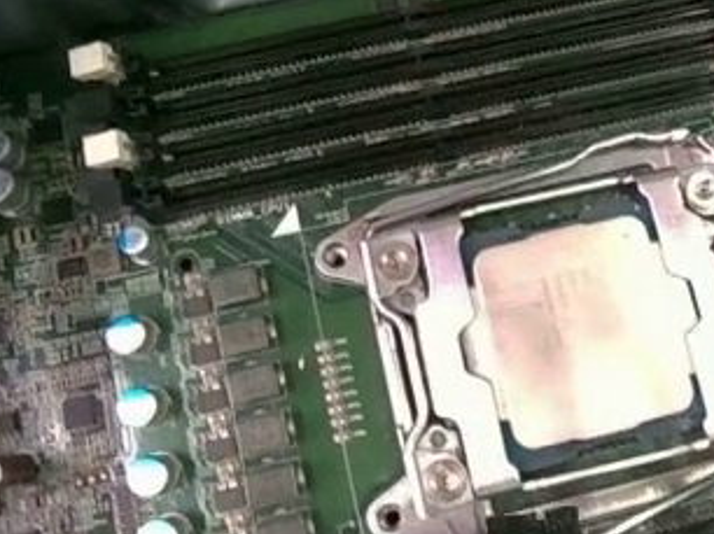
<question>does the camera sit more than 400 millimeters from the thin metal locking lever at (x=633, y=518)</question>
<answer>no</answer>
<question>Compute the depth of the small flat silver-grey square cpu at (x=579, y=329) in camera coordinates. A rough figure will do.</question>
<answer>around 190 millimeters</answer>
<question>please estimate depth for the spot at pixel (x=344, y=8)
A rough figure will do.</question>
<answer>around 215 millimeters</answer>
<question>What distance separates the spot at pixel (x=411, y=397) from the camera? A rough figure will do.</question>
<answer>around 197 millimeters</answer>
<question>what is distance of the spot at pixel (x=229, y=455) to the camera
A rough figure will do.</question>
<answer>around 199 millimeters</answer>
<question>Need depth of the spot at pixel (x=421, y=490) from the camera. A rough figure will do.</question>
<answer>around 192 millimeters</answer>
